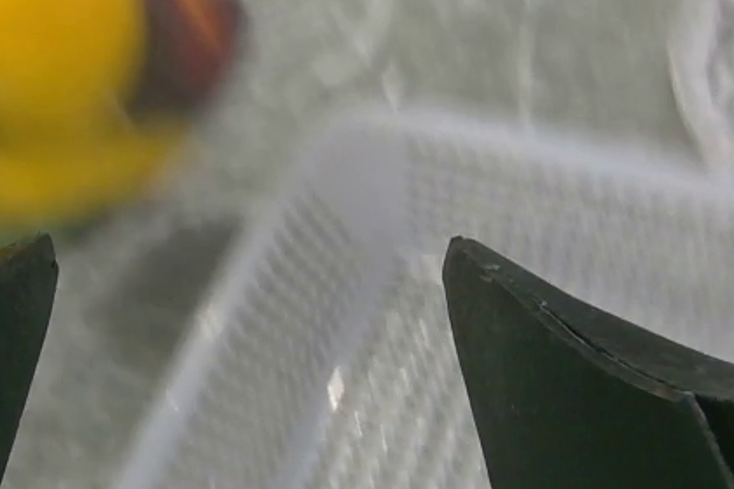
Pushing the yellow-orange round fruit near (x=41, y=32) from its right side in the image, would it travel toward the edge or the middle of the photo? the edge
Would shoving the yellow-orange round fruit near (x=41, y=32) leftward bring it closer to the middle of the picture? no
